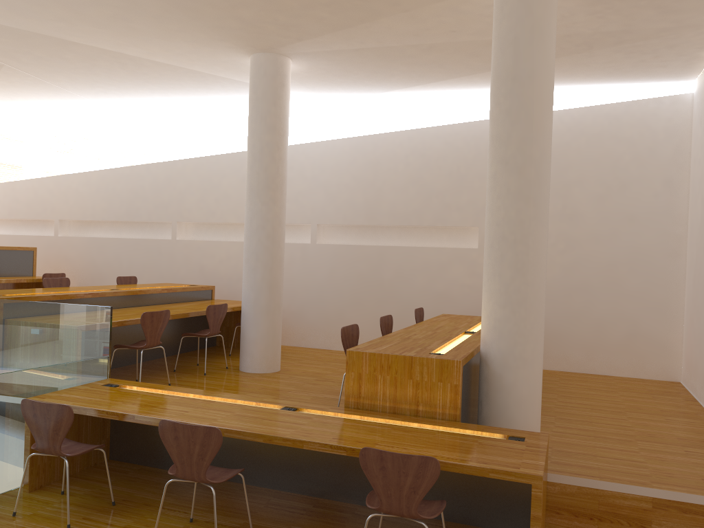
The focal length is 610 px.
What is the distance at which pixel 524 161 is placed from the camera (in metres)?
4.04

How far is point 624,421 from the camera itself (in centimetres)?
481

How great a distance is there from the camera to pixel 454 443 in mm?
3300

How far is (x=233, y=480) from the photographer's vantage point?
423cm

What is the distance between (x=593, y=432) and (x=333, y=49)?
13.6ft

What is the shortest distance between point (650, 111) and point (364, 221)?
350 centimetres

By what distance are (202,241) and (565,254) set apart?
192 inches

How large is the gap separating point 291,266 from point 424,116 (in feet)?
8.54

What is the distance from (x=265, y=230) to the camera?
6209 millimetres

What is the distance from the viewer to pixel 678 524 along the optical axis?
3.33 m

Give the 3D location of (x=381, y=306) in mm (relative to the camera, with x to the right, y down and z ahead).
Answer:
(380, 537, 7742)

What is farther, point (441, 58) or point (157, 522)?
point (441, 58)

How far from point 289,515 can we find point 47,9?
16.2 feet

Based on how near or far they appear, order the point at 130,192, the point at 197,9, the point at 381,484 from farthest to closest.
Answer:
the point at 130,192
the point at 197,9
the point at 381,484

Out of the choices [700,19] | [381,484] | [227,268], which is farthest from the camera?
[227,268]

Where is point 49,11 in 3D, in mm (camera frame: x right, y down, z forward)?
(-2801, -2336, 5638)

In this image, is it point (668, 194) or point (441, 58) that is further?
point (668, 194)

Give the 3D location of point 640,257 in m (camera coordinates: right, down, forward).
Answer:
(3.18, -0.07, 6.73)

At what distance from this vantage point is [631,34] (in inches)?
202

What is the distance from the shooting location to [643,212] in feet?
22.1

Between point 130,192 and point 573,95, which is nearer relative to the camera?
point 573,95

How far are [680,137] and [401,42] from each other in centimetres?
331

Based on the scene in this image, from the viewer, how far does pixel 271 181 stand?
6213mm
